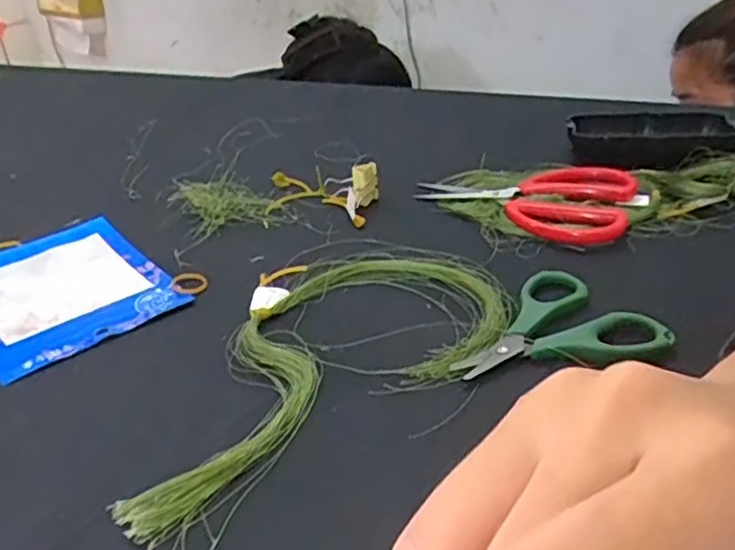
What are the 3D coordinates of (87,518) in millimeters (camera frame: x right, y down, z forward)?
(-101, 88, 244)

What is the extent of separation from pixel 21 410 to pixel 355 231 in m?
0.212

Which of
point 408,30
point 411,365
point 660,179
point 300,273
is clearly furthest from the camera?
point 408,30

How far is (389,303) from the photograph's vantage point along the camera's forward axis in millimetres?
355

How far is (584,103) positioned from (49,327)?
459mm

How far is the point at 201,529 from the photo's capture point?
9.30 inches

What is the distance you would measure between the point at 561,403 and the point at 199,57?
173.5 centimetres

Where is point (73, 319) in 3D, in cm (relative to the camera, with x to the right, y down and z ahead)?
(-15.5, 2.4, 35.4)

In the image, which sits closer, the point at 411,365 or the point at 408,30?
the point at 411,365

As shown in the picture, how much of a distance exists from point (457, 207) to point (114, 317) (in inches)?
8.65

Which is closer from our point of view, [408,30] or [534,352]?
[534,352]

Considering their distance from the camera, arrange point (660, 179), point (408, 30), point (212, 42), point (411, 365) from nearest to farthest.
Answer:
point (411, 365) → point (660, 179) → point (408, 30) → point (212, 42)

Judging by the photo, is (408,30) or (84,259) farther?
(408,30)

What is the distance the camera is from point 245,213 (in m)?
0.447

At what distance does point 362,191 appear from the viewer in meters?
0.454

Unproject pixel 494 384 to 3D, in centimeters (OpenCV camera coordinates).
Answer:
(5.5, 4.8, 29.3)

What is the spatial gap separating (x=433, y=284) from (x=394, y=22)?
1107 millimetres

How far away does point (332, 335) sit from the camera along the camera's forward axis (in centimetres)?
33.1

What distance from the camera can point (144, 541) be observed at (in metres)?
0.231

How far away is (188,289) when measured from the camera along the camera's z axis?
0.375 m

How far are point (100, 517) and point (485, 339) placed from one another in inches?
7.02

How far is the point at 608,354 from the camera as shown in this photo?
301mm

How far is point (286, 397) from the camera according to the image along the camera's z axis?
29.1 cm
